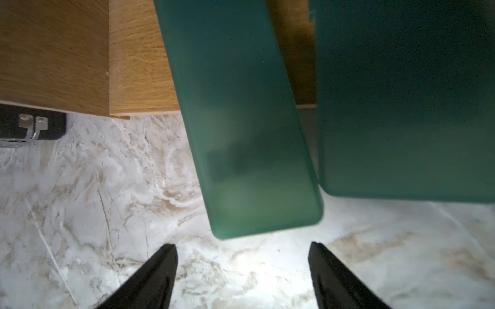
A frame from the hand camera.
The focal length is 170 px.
Question: fingertips to the green case @ x=225, y=97, full move in tool frame pls
A: 1.1 cm to the left, then 7.0 cm down, then 4.1 cm forward
B: 1.1 cm to the left, then 7.0 cm up, then 4.1 cm forward
Answer: B: 1.1 cm to the left, then 7.0 cm up, then 4.1 cm forward

